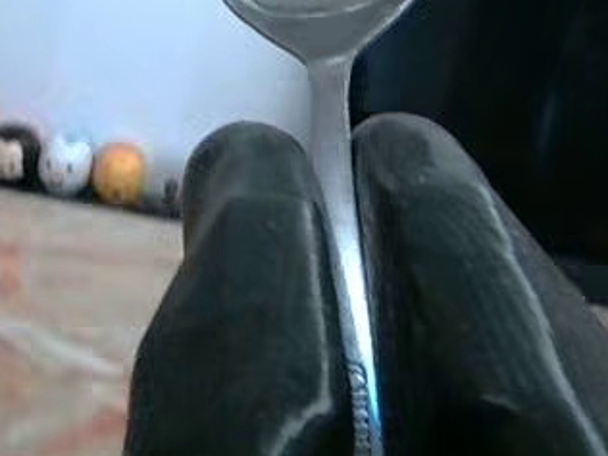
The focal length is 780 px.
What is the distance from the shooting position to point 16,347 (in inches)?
19.97

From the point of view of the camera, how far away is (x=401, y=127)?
89 millimetres

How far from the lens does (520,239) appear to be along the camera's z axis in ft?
0.233

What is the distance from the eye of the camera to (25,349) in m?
0.508

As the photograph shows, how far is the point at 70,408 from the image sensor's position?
45.6 cm

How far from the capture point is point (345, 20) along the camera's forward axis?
4.33 inches

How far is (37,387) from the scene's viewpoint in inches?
18.36

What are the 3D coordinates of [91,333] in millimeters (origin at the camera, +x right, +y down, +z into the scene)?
(-154, 76, 553)

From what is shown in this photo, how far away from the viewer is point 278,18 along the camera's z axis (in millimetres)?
112

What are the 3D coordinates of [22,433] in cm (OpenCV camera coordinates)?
(-15.4, 11.2, 41.9)

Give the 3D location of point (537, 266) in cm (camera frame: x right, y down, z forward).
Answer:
(1.9, 0.3, 6.8)

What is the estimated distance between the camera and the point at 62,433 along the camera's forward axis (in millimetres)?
430
